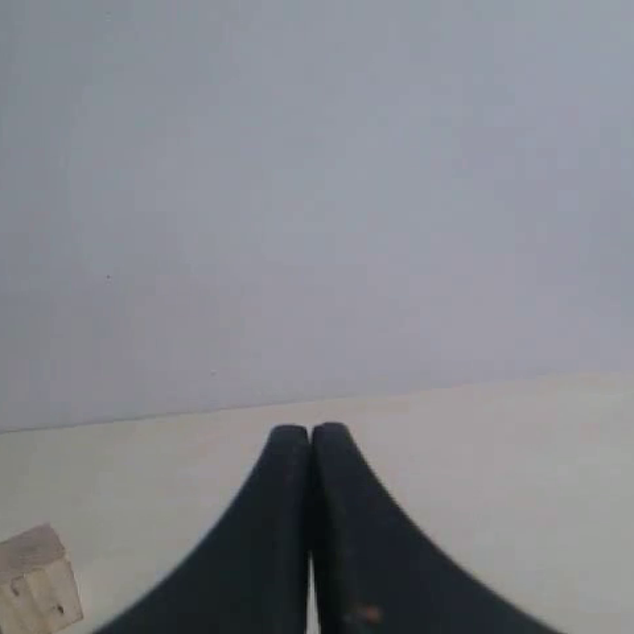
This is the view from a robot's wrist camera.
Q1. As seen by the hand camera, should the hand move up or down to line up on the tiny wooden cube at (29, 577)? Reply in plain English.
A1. It has to go down to point at the tiny wooden cube at (29, 577).

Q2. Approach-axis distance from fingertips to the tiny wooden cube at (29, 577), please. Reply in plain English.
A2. Roughly 8.9 in.

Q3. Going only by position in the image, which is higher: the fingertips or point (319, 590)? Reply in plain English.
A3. In the image, the fingertips appear higher than point (319, 590).

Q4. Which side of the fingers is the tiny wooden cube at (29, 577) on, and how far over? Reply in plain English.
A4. Roughly 6.7 in to the left.

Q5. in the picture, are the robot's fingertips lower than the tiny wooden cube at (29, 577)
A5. No.

